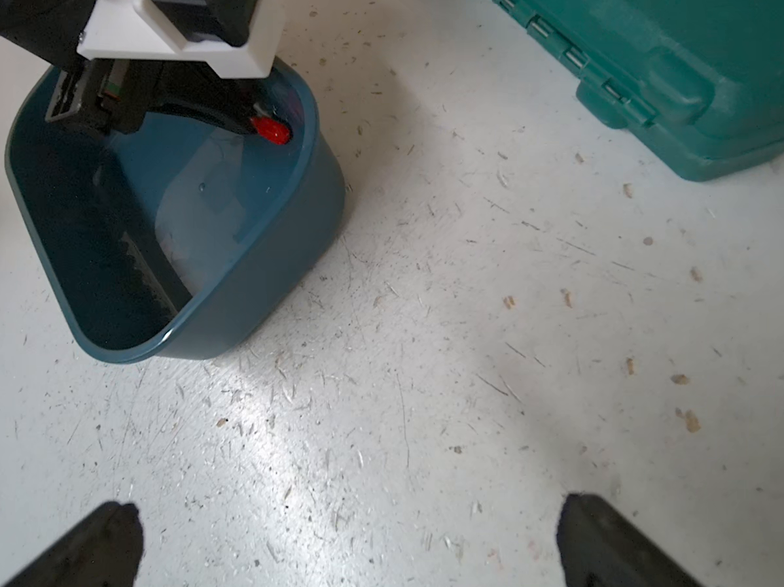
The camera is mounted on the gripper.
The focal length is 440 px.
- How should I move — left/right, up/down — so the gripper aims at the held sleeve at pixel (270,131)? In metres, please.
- left by 0.043 metres, up by 0.045 metres
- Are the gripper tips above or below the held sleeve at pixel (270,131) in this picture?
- below
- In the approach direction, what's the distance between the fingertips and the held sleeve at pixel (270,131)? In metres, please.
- around 0.207 metres
